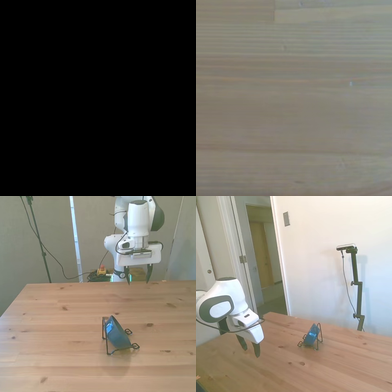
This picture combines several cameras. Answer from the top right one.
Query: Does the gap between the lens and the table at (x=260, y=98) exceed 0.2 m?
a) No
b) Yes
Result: b
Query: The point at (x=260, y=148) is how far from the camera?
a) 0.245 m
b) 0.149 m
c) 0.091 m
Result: a
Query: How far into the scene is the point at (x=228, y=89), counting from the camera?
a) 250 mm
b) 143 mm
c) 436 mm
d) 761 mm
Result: a
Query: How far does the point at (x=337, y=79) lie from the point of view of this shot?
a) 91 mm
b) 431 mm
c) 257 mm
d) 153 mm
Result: c
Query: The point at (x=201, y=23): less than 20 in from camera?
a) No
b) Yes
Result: b
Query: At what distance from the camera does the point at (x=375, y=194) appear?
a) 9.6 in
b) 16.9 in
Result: a
